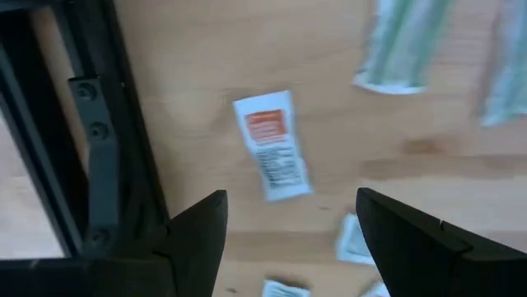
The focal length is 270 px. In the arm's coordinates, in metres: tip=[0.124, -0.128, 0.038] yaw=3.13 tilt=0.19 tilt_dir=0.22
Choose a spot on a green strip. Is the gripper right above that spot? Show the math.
Green strip: pixel (402, 41)
Going straight down, the gripper lands at: (298, 153)
Offset right in the picture ≈ 0.046 m
Offset up in the picture ≈ 0.059 m
Picture right, in the arm's axes = (cos(yaw), sin(yaw)) = (cos(3.13), sin(3.13)) = (-1.000, 0.012)
Picture up, in the arm's axes = (-sin(yaw), cos(yaw)) = (-0.012, -1.000)
Move = offset right * picture right + offset up * picture up = 0.046 * (-1.000, 0.012) + 0.059 * (-0.012, -1.000) = (-0.047, -0.058) m
Target = tip + move = (0.124, -0.128) + (-0.047, -0.058) = (0.077, -0.186) m
Distance to move = sqrt((-0.047)^2 + (-0.058)^2) = 0.075 m
Lined up (within 0.02 m)? 0.075 >= 0.02, so no
